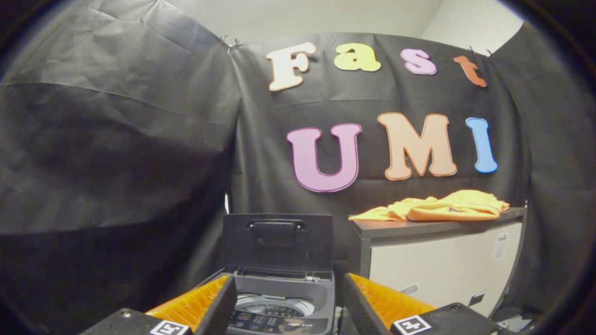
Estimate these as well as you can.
Input: Please tell me the depth of the cabinet at x=445, y=258 as seen from the camera.
Output: Roughly 260 millimetres
Input: what depth is point x=264, y=170 at
Output: Roughly 900 millimetres
Input: the depth at point x=345, y=207?
Output: Roughly 829 millimetres
